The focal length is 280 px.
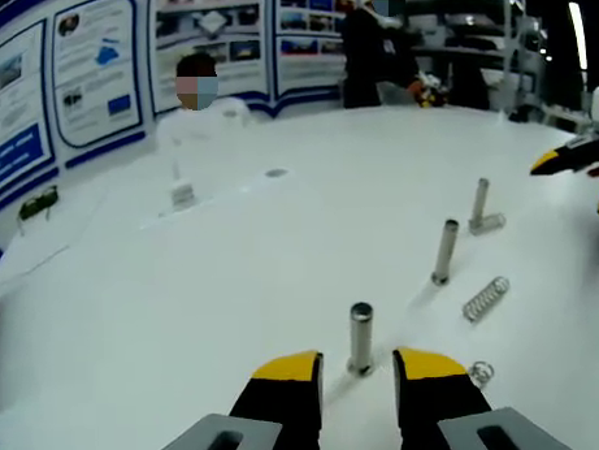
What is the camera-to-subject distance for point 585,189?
0.325 metres

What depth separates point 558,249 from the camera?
20.8 centimetres

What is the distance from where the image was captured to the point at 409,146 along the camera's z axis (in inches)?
22.64

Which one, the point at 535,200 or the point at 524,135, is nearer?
the point at 535,200

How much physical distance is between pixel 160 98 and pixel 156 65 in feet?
0.803

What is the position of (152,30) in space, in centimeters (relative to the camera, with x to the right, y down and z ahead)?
(-110.6, -130.5, 136.5)

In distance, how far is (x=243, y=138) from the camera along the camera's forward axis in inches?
31.16

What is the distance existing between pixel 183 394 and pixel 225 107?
4.352 ft

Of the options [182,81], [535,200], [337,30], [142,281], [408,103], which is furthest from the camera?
[337,30]

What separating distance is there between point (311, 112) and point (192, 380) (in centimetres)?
248.8

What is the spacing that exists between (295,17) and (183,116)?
59.28 inches

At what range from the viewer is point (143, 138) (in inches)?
67.19

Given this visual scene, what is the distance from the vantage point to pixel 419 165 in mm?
461

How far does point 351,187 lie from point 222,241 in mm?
199

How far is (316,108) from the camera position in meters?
2.384

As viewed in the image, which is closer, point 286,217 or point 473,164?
point 286,217

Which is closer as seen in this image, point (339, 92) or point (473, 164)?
point (473, 164)

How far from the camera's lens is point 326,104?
94.91 inches

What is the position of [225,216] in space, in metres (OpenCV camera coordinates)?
(-0.099, -0.011, 0.358)

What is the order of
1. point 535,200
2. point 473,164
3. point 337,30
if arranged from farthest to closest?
point 337,30, point 473,164, point 535,200

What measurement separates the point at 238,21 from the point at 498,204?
2.174 metres

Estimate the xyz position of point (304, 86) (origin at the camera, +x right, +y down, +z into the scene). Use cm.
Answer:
(0.5, -121.1, 221.7)

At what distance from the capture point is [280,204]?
1.213ft
